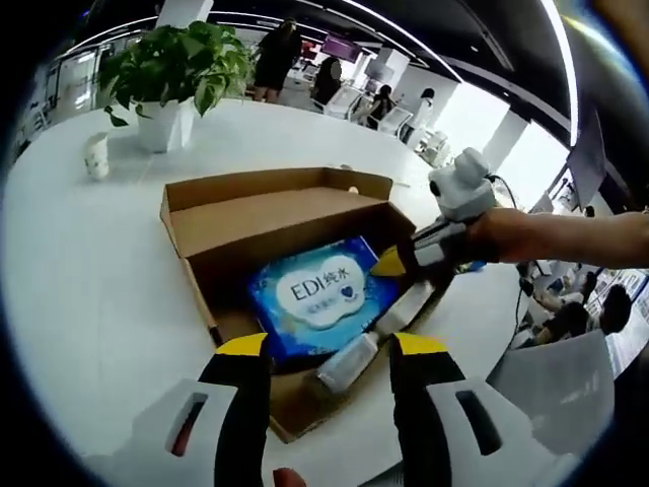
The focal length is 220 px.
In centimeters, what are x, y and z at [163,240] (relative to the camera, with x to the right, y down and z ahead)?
(-22.9, -0.1, 22.4)

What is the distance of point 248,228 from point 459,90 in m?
6.211

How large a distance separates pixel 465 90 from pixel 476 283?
231.38 inches

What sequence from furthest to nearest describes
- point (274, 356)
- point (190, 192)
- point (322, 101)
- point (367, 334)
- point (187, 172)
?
point (322, 101) → point (187, 172) → point (190, 192) → point (367, 334) → point (274, 356)

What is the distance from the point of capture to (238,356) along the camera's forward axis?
80 mm

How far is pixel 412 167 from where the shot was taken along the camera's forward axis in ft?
2.797

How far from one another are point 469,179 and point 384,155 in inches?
26.45

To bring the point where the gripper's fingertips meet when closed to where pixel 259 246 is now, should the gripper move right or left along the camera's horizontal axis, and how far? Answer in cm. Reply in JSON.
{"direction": "left", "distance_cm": 7.0}

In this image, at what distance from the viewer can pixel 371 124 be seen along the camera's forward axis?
9.309 feet

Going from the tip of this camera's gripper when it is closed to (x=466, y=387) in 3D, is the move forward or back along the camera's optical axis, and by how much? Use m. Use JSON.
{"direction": "back", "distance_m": 0.072}

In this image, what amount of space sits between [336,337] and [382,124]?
3.181 metres

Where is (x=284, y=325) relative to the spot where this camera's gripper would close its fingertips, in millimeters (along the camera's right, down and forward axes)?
(-44, 29, 66)

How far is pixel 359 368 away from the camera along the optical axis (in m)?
0.177

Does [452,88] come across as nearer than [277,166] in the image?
No

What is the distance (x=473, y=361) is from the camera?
0.276 metres

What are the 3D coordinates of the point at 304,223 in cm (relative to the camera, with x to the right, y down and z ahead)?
(-3.0, -1.9, 22.8)

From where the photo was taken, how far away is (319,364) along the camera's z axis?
0.202 meters

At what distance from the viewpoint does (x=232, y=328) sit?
0.194 metres

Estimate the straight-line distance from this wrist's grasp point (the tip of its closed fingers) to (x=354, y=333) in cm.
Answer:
10.0

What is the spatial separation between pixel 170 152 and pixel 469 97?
19.782 feet

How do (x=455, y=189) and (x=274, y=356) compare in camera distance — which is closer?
(x=274, y=356)

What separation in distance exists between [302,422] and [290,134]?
0.694 metres

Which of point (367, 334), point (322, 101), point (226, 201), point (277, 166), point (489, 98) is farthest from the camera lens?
point (489, 98)

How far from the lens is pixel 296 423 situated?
0.484 feet

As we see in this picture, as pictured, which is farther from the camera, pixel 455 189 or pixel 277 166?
pixel 277 166

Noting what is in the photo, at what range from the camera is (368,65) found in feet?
9.004

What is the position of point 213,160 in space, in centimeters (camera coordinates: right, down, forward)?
(-25.1, -17.0, 37.7)
